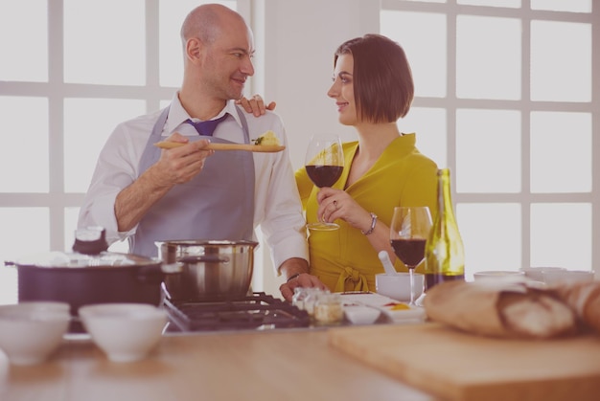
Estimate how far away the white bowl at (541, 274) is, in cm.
176.7
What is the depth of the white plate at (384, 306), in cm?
138.7
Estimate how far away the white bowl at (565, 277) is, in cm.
166.8
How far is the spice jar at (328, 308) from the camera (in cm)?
130.7
